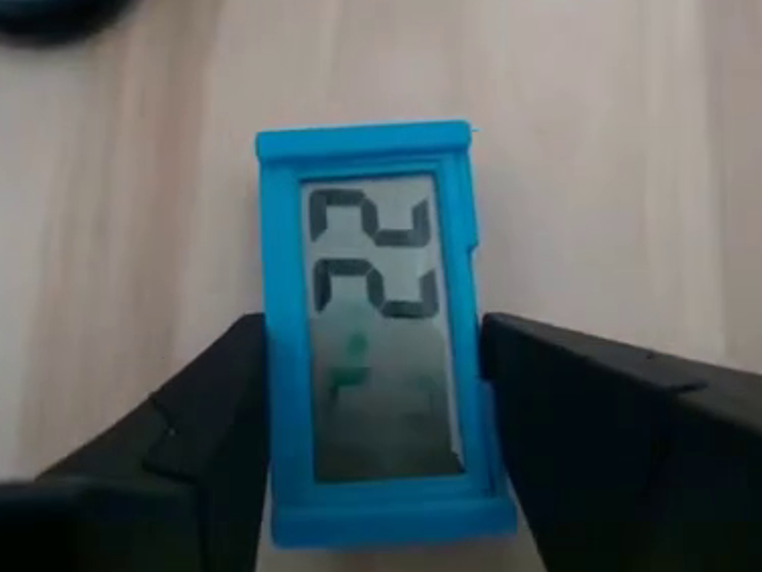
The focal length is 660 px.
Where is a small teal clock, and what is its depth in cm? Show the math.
Pixel: (384, 329)
Opposite edges: (370, 124), (395, 543)
Size in pixels = √((395 - 370)² + (543 - 124)²) = 420 px
Physical size ≈ 6.3 cm
Distance from the camera = focal length × physical size / size in pixels = 660 × 6.3 / 420 = 9.9 cm
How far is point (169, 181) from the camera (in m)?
0.122
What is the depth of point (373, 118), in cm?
12.2
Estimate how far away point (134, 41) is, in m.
0.129
